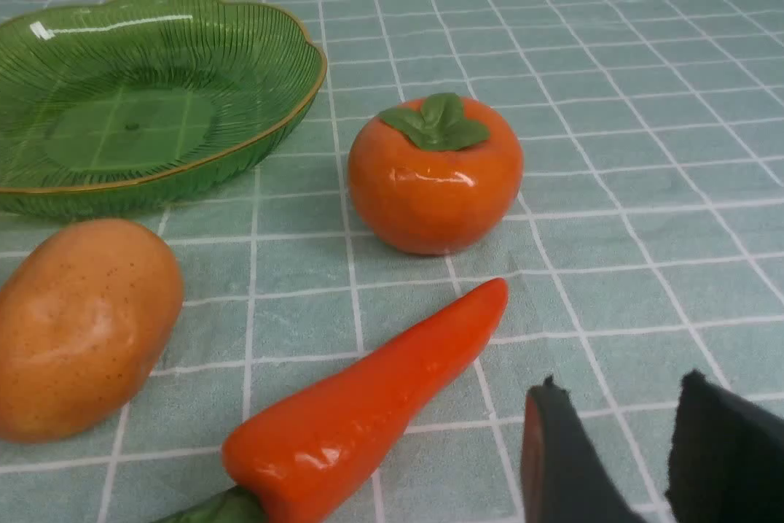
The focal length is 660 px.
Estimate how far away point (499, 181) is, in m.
0.296
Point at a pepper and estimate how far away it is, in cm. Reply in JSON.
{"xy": [364, 400], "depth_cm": 23.1}
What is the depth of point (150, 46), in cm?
47.6
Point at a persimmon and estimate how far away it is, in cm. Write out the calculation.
Location: (434, 179)
Edges: (353, 204), (520, 145)
Size in the image = √((520 − 353)² + (204 − 145)²) = 177 px
Real size ≈ 8.4 cm
Depth = focal length × real size / size in the image = 660 × 8.4 / 177 = 31.3 cm
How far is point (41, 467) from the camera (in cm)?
25.1
